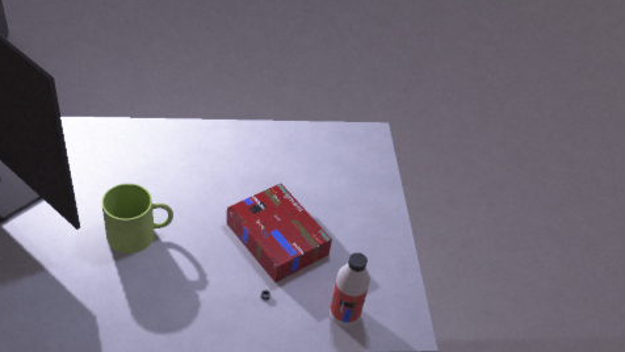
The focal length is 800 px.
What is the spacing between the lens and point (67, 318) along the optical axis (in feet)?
4.421

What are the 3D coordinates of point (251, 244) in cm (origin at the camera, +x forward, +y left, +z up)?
(146.9, 11.3, -12.8)

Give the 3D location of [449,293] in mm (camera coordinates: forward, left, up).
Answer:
(2305, -400, -343)

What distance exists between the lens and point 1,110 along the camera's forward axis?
1338 mm

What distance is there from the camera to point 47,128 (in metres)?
1.238

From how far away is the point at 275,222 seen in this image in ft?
4.864

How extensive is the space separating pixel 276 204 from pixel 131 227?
27.6 cm

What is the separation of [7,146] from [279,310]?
56.2 centimetres

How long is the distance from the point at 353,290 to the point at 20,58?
2.068ft

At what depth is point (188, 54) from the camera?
2927 mm

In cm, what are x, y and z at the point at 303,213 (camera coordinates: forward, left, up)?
(150.6, 1.6, -7.1)

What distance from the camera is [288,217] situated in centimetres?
149.5

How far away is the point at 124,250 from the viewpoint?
1.450 meters

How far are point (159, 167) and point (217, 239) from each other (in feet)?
0.721

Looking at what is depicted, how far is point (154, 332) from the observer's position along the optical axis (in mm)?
1346

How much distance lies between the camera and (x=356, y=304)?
134.8cm
